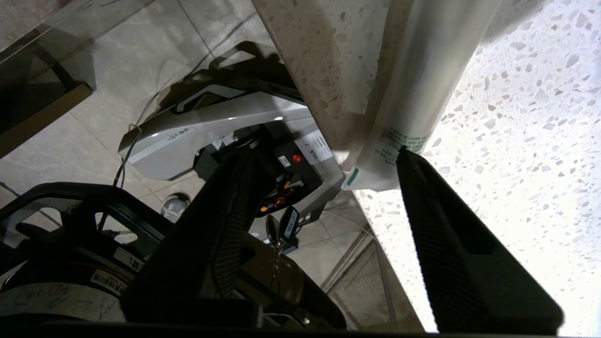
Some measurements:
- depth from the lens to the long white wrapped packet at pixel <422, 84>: 0.12 m
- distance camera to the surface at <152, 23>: 0.91 m
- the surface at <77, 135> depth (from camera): 1.16 m
